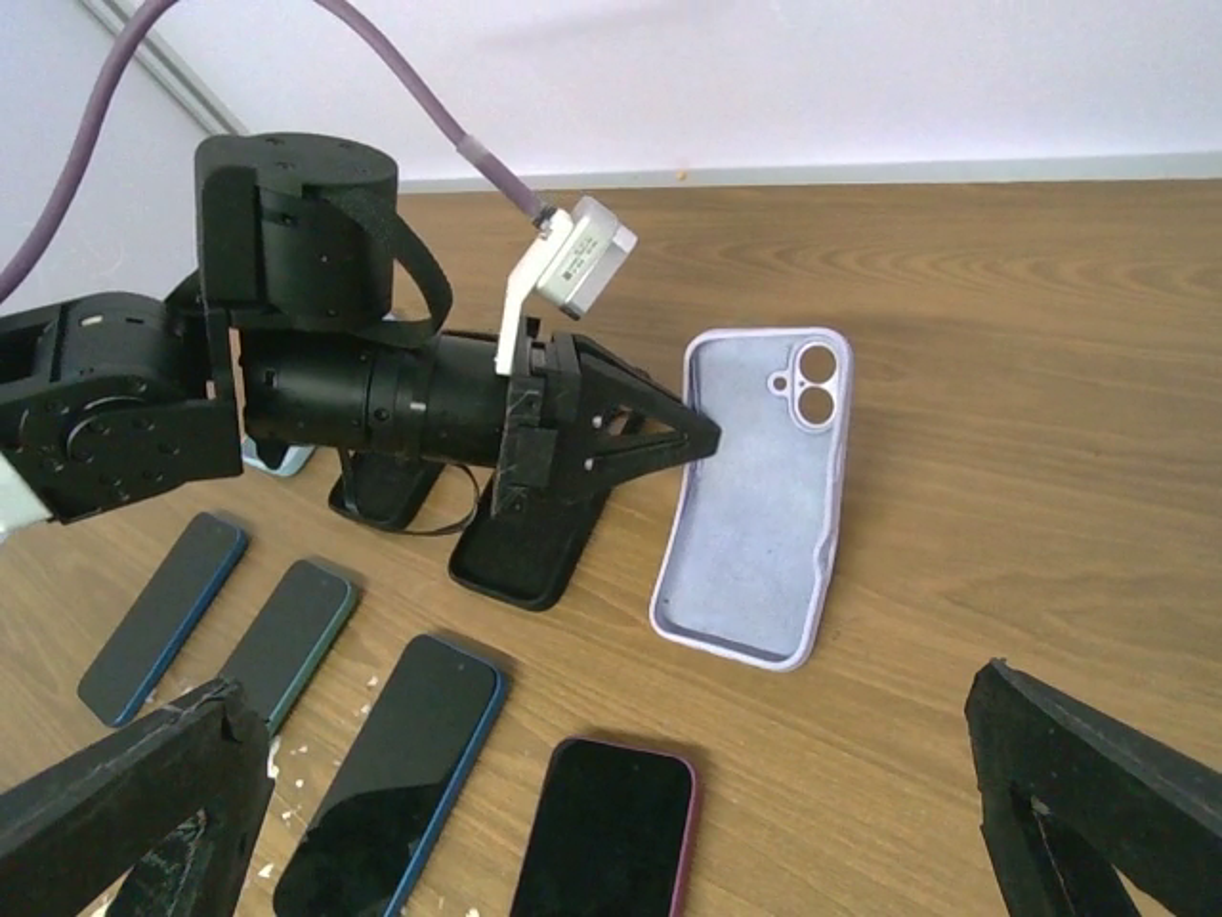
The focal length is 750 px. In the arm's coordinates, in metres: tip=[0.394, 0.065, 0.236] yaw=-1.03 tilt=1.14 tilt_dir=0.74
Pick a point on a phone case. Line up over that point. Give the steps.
Phone case: pixel (739, 591)
Spot straight below the gripper: (879, 903)
Offset right in the picture: about -0.034 m
Offset up in the picture: about 0.123 m
Picture right, in the arm's axes = (cos(yaw), sin(yaw)) = (cos(-1.03), sin(-1.03)) = (0.515, -0.857)
Picture up, in the arm's axes = (-sin(yaw), cos(yaw)) = (0.857, 0.515)
Move = offset right * picture right + offset up * picture up = -0.034 * (0.515, -0.857) + 0.123 * (0.857, 0.515) = (0.088, 0.092) m
Target = tip + move = (0.394, 0.065) + (0.088, 0.092) = (0.482, 0.157) m
Distance to move = sqrt(0.088^2 + 0.092^2) = 0.127 m
Lined up before moving (within 0.02 m)? 0.127 >= 0.02, so no
